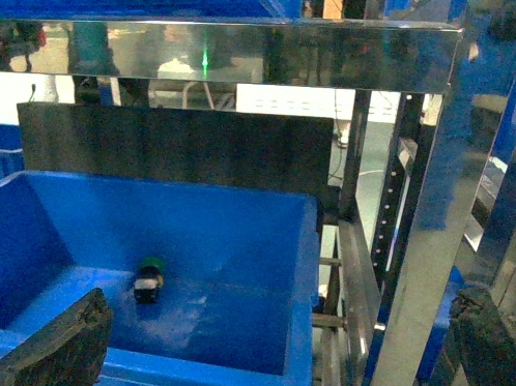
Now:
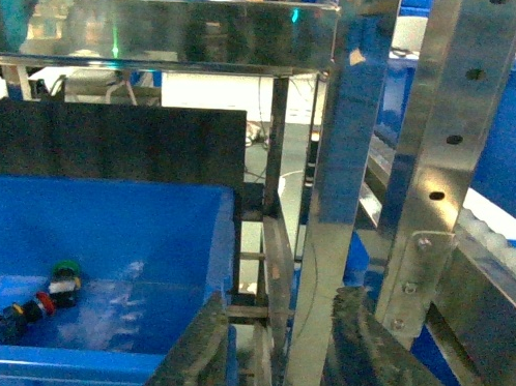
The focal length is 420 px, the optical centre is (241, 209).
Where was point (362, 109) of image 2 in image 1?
[478, 136]
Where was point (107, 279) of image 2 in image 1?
[188, 279]
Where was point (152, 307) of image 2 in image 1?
[232, 311]
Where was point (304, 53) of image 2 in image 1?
[417, 76]
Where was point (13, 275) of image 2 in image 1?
[104, 269]
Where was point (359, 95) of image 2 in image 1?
[475, 121]
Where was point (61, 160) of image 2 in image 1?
[151, 164]
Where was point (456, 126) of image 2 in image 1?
out of view
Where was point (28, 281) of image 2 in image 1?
[116, 275]
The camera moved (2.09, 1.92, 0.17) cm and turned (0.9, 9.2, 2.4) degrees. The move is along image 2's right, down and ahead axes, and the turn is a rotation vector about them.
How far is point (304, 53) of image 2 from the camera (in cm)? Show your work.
Match in image 1: (417, 76)
Lens distortion: small
With the camera's turn undone = (417, 76) rotated by (-0.9, -9.2, -2.4) degrees = (336, 84)
Disparity in x = 336 − 304 = 32 px
Pixels from centre = 336 − 241 = 95 px
Depth = (focal length × move right − pixels from centre × move ahead) ÷ disparity = (420 × 2.09 − 95 × 0.17) ÷ 32 = (877.8 − 16.15) ÷ 32 = 861.65 ÷ 32 = 26.9 cm
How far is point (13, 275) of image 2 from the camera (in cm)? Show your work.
Match in image 1: (104, 269)
Lens distortion: small
With the camera's turn undone = (104, 269) rotated by (-0.9, -9.2, -2.4) degrees = (27, 288)
Disparity in x = 27 − 13 = 14 px
Pixels from centre = 27 − 241 = -214 px
Depth = (focal length × move right − pixels from centre × move ahead) ÷ disparity = (420 × 2.09 − (-214) × 0.17) ÷ 14 = (877.8 − (-36.38)) ÷ 14 = 914.18 ÷ 14 = 65.3 cm
